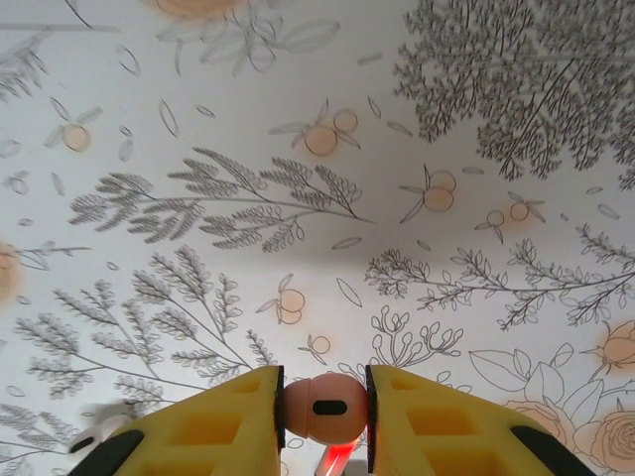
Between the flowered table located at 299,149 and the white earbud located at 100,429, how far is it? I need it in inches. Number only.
5
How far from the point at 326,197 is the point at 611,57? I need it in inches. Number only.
4
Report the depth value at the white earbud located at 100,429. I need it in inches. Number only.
6
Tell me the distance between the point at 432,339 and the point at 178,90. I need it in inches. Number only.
5
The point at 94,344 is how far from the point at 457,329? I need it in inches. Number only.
5
